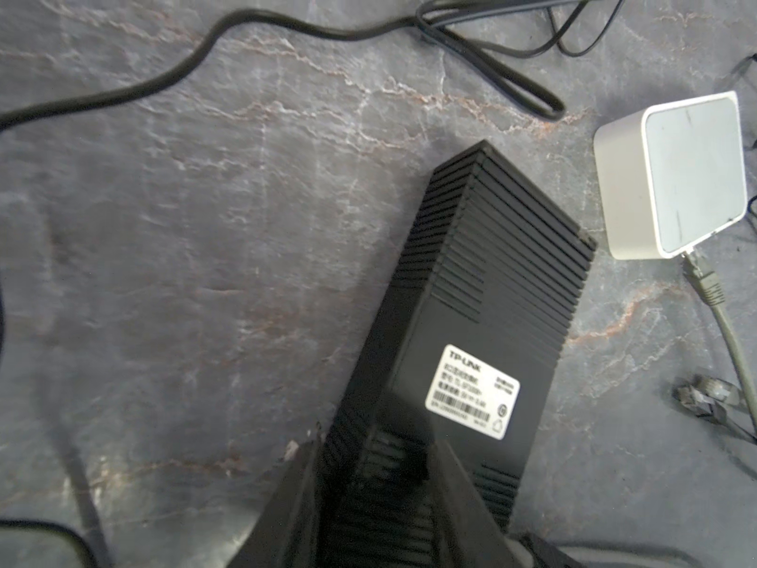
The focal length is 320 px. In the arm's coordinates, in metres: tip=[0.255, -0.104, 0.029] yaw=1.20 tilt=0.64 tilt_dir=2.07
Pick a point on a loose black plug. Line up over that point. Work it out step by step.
Loose black plug: at (704, 398)
Spot straight below the gripper: (365, 464)
Offset right in the picture ≈ 0.235 m
Offset up in the picture ≈ -0.018 m (measured in the arm's xy plane; from this camera angle, the point appears above the landing spot)
Picture right, in the arm's axes = (cos(yaw), sin(yaw)) = (cos(1.20), sin(1.20)) = (0.362, 0.932)
Picture up, in the arm's axes = (-sin(yaw), cos(yaw)) = (-0.932, 0.362)
Move = offset right × picture right + offset up × picture up = 0.235 × (0.362, 0.932) + (-0.018) × (-0.932, 0.362) = (0.102, 0.213) m
Target = tip + move = (0.255, -0.104) + (0.102, 0.213) = (0.357, 0.109) m
Length of the move = √(0.102² + 0.213²) = 0.236 m
Lined up before moving (within 0.02 m)? 0.236 ≥ 0.02, so no
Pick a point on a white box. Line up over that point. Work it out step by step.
White box: at (674, 172)
Spot straight below the gripper: (365, 464)
Offset right in the picture ≈ 0.168 m
Offset up in the picture ≈ 0.101 m
Picture right, in the arm's axes = (cos(yaw), sin(yaw)) = (cos(1.20), sin(1.20)) = (0.362, 0.932)
Picture up, in the arm's axes = (-sin(yaw), cos(yaw)) = (-0.932, 0.362)
Move = offset right × picture right + offset up × picture up = 0.168 × (0.362, 0.932) + 0.101 × (-0.932, 0.362) = (-0.033, 0.193) m
Target = tip + move = (0.255, -0.104) + (-0.033, 0.193) = (0.222, 0.089) m
Length of the move = √((-0.033)² + 0.193²) = 0.196 m
Lined up before moving (within 0.02 m)? 0.196 ≥ 0.02, so no
